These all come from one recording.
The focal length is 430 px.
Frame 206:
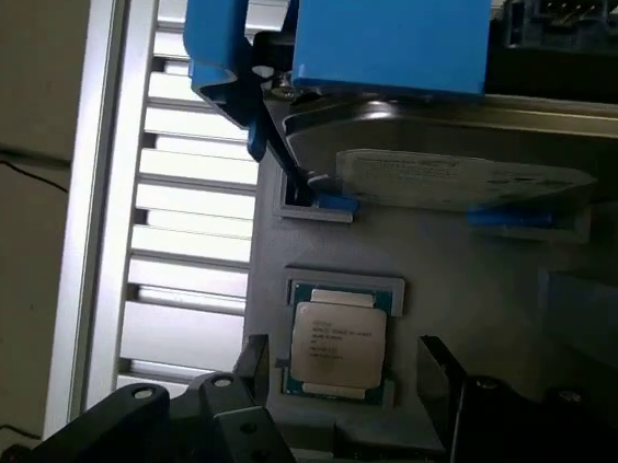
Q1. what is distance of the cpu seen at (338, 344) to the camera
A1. 19.5 cm

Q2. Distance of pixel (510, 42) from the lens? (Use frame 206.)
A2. 6.2 cm

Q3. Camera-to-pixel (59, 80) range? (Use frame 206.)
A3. 107.3 cm

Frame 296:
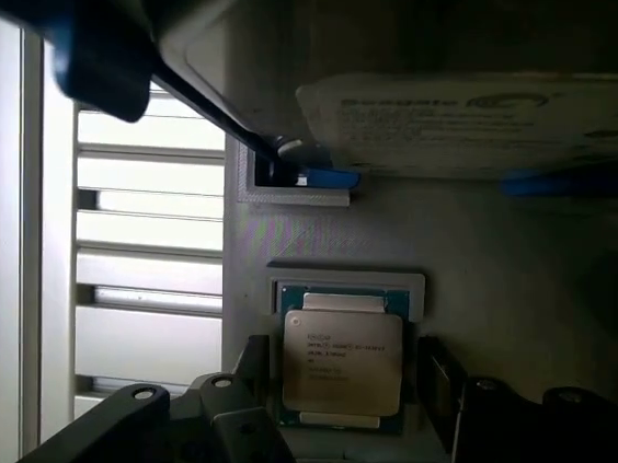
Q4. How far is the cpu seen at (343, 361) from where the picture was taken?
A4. 14.9 cm

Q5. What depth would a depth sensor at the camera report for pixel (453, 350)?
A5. 16.2 cm

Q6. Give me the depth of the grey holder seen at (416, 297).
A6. 15.0 cm

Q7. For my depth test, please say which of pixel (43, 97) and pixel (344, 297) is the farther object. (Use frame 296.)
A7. Pixel (43, 97)

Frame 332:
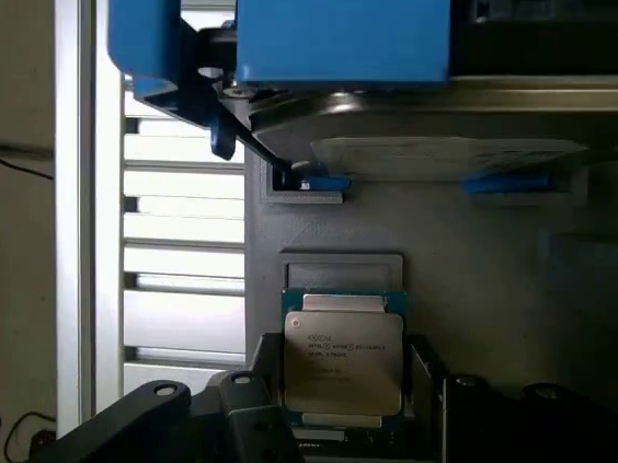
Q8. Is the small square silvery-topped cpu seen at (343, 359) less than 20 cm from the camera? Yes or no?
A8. Yes

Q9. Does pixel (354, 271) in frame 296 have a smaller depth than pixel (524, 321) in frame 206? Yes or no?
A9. Yes

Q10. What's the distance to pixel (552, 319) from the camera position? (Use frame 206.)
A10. 19.5 cm

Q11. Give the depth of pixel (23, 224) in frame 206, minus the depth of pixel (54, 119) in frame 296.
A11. 89.6 cm

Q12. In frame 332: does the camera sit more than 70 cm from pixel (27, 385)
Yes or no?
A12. Yes

